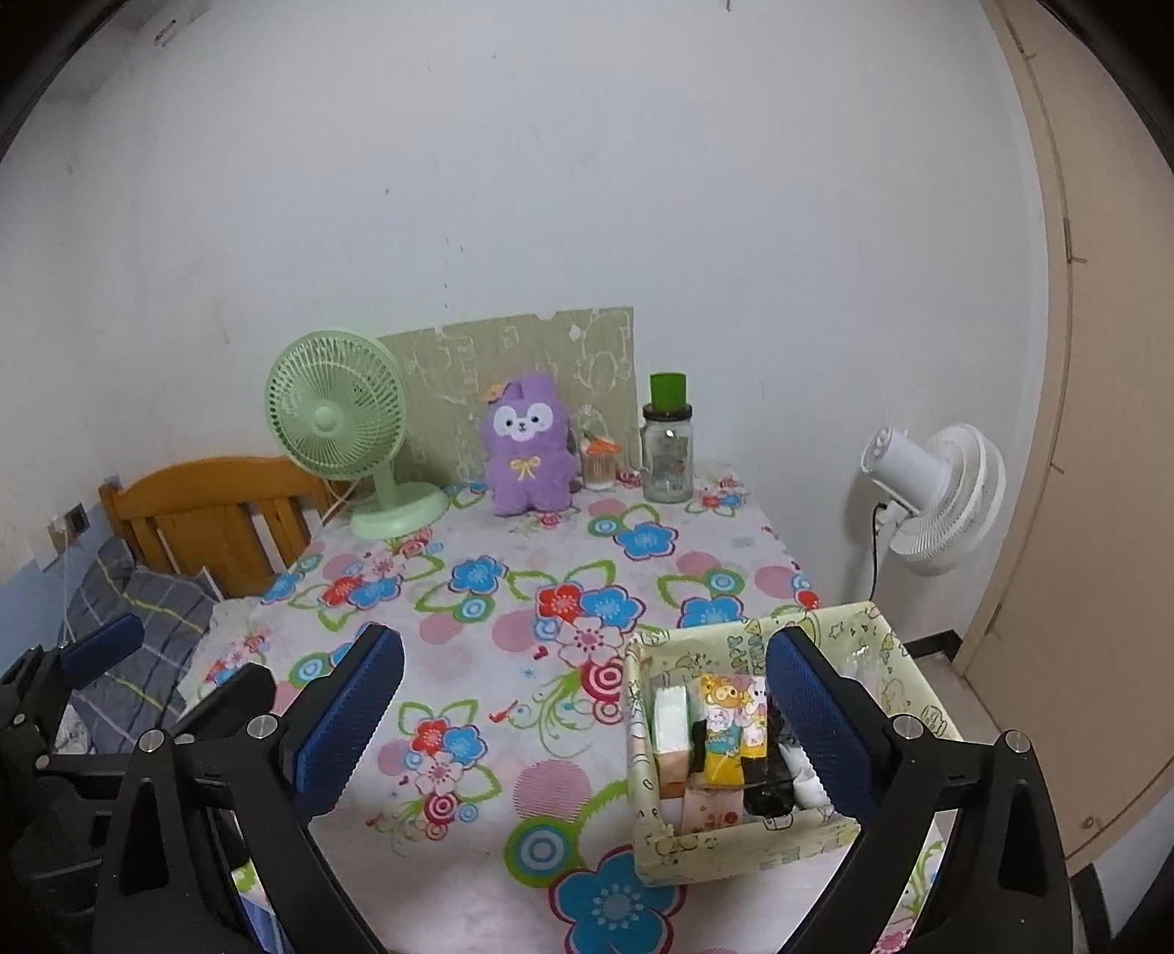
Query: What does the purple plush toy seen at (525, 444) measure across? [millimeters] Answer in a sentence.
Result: Measured across, the purple plush toy seen at (525, 444) comes to 129 millimeters.
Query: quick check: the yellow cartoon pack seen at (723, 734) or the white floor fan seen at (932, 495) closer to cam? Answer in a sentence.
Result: Of the two, the yellow cartoon pack seen at (723, 734) and the white floor fan seen at (932, 495), the one nearest the camera is the yellow cartoon pack.
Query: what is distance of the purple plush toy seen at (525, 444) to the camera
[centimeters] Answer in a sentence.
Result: The purple plush toy seen at (525, 444) lies at roughly 65.5 centimeters from the camera.
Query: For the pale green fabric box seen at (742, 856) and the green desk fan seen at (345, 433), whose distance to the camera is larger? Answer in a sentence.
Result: Measured from the camera, the farther of the pale green fabric box seen at (742, 856) and the green desk fan seen at (345, 433) is the green desk fan.
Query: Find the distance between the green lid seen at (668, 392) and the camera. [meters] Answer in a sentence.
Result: Seen from the camera, the green lid seen at (668, 392) lies at a depth of 0.605 meters.
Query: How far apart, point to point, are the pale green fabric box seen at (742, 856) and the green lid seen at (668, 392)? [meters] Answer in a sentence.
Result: The green lid seen at (668, 392) lies at a distance from the pale green fabric box seen at (742, 856) of about 0.552 meters.
